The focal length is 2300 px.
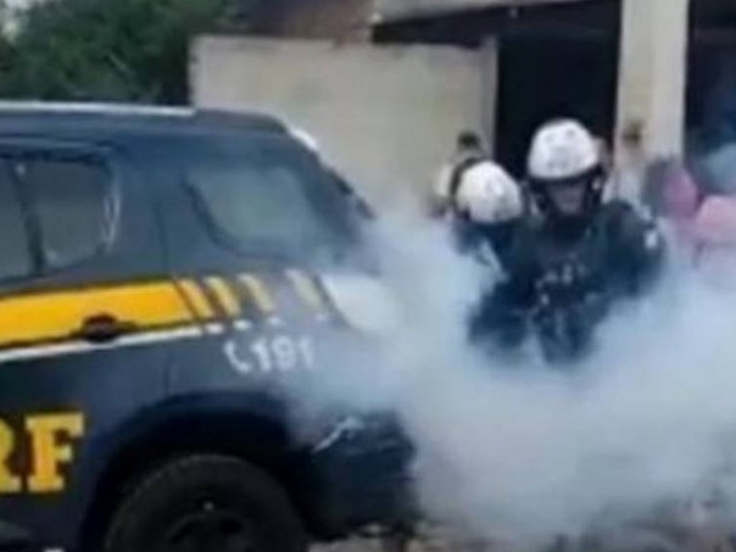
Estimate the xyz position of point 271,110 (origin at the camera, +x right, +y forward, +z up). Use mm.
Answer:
(-850, 20189, 1455)

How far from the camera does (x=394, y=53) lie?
68.3 feet

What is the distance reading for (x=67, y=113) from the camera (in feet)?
22.4

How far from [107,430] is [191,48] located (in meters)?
14.2

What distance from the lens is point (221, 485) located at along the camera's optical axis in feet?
22.6

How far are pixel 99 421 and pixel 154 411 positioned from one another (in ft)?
0.60

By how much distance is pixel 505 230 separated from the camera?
8266 millimetres

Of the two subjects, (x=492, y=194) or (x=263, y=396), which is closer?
(x=263, y=396)

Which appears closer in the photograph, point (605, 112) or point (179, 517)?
point (179, 517)

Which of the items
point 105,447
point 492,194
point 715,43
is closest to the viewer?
point 105,447

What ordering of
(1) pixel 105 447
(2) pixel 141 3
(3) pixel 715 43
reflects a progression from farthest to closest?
(2) pixel 141 3
(3) pixel 715 43
(1) pixel 105 447

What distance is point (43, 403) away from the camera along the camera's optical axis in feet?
21.4

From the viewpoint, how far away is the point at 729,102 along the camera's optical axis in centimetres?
2325

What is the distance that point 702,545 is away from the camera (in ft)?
26.9

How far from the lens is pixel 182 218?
6.84 metres

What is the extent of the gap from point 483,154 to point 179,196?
5335mm

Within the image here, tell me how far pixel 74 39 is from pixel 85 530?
24.2 metres

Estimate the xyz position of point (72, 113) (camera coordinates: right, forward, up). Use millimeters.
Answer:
(-878, 6845, 482)

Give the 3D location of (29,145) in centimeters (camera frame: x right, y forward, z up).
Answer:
(-98, 671, 38)

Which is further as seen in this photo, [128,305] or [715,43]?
[715,43]

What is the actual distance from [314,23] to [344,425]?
25423 millimetres

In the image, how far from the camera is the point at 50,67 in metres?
29.6

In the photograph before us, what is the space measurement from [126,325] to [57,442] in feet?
1.28
